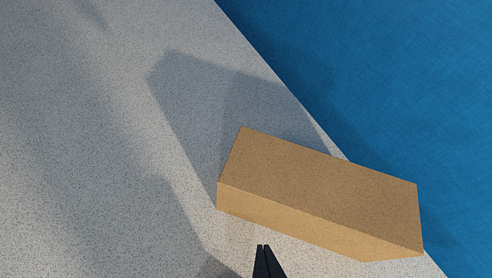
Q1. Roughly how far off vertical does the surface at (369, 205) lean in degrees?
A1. ~90°

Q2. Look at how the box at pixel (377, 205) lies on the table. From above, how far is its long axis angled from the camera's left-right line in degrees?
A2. ~18°

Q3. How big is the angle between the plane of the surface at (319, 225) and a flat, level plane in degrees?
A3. ~90°

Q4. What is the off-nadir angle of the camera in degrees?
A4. ~32°

